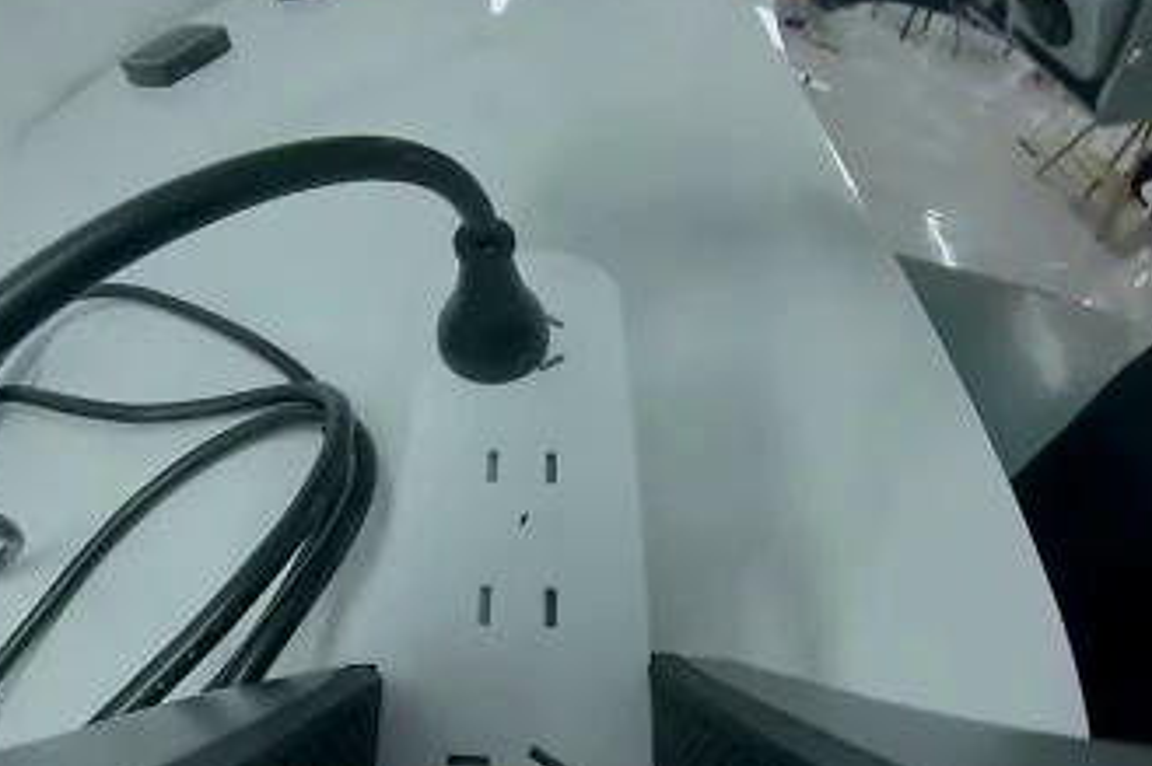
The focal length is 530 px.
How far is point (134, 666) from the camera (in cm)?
11.6
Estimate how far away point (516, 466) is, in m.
0.12
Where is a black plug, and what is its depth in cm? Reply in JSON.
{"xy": [495, 320], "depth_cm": 13.0}
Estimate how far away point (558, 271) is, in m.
0.14
